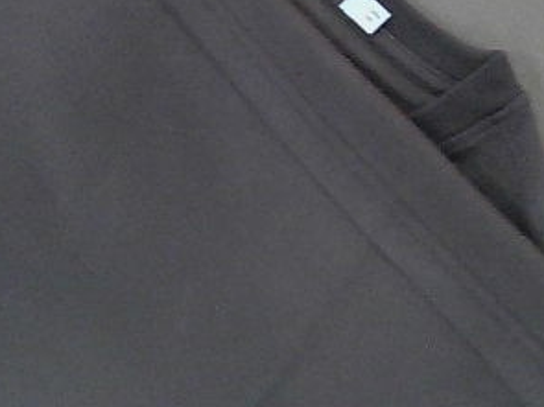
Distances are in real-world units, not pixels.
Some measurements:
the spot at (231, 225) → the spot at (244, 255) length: 14 millimeters
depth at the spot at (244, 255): 378 millimeters
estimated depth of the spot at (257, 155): 373 millimeters
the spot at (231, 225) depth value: 379 millimeters
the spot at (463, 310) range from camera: 344 millimeters
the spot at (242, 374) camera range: 380 millimeters
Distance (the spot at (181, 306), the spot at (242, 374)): 40 millimeters
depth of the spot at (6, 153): 413 millimeters
